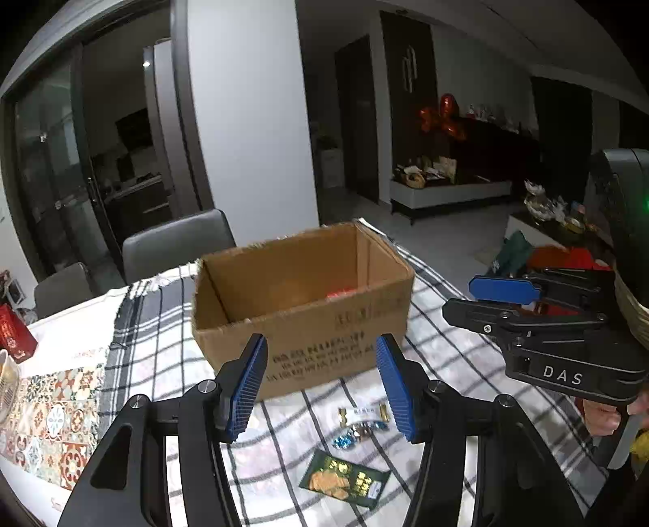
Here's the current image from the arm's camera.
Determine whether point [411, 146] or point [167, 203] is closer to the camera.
point [411, 146]

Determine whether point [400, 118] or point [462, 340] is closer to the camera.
point [462, 340]

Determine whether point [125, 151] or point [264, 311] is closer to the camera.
point [264, 311]

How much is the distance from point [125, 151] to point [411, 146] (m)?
3.74

